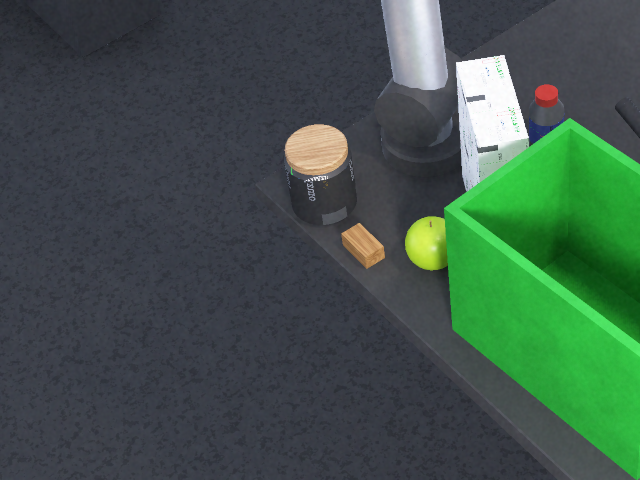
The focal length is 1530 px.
* **the block at (x=363, y=245) range from camera (feet):** 6
* **the bottle at (x=544, y=113) depth (feet):** 7
* **the jar at (x=320, y=174) depth (feet):** 6
* **the spot at pixel (x=507, y=353) distance from lens (feet):** 6
* **the spot at pixel (x=64, y=9) distance from viewpoint (feet):** 11
* **larger camera distance the spot at pixel (x=102, y=188) or the spot at pixel (x=475, y=67):** spot at pixel (x=102, y=188)
